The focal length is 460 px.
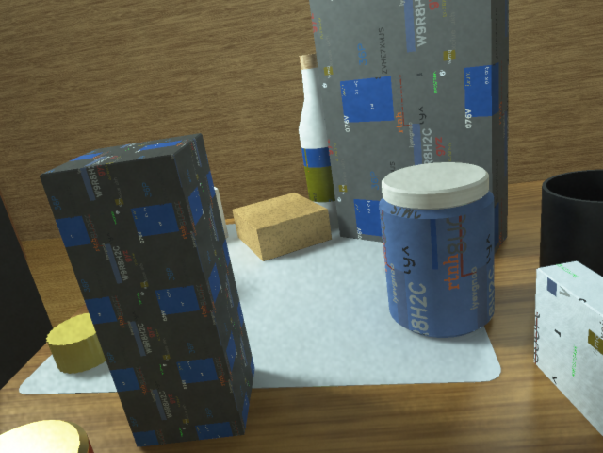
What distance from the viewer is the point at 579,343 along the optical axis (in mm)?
275

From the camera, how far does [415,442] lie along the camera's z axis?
0.28 meters

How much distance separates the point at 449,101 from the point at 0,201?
739 millimetres

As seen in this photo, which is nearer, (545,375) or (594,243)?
(545,375)

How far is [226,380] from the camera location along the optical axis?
295 millimetres

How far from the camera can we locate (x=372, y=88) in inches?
19.87

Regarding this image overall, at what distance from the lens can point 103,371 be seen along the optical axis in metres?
0.41

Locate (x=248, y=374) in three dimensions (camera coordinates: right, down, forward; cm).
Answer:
(-4.0, 11.2, 34.8)

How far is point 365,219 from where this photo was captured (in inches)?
22.68

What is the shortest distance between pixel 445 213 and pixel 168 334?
20.8 cm

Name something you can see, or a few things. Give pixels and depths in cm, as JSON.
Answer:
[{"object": "box", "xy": [157, 285], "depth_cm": 27.1}, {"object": "cap", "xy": [75, 345], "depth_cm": 40.2}, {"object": "jar", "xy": [439, 247], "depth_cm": 34.3}]

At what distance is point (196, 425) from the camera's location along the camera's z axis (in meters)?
0.31

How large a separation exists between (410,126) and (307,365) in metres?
0.28

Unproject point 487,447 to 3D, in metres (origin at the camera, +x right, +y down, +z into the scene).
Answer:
(0.111, 0.132, 0.274)

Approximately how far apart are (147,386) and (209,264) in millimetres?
92

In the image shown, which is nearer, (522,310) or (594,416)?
(594,416)

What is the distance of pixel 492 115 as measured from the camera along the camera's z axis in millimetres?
442
